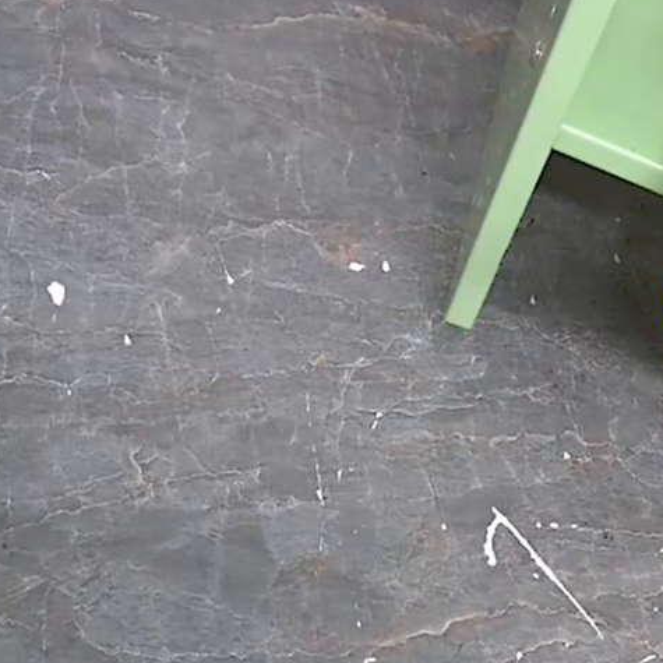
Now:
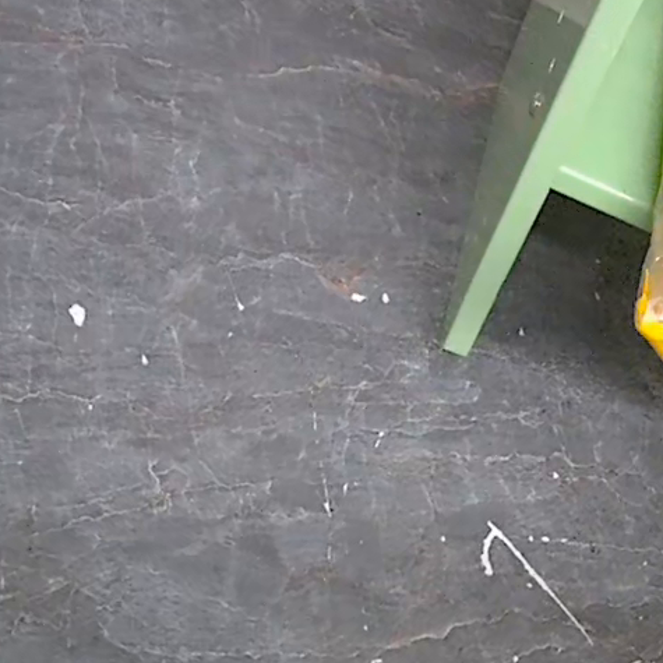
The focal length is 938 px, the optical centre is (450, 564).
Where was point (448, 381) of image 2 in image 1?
[453, 356]
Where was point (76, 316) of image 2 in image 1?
[55, 294]
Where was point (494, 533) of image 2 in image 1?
[499, 520]
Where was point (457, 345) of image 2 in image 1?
[460, 315]
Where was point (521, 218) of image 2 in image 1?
[523, 175]
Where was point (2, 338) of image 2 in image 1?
out of view
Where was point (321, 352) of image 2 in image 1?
[316, 327]
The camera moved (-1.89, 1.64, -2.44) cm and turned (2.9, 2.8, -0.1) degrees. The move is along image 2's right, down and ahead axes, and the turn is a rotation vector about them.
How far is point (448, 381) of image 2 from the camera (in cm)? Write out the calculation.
Match in image 1: (453, 356)
Lens distortion: small, but non-square pixels can throw off triangulation
Estimated depth ~ 45.9 cm
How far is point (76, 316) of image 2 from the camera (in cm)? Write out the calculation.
Match in image 1: (55, 294)
Lens distortion: small, but non-square pixels can throw off triangulation
Estimated depth ~ 41.0 cm
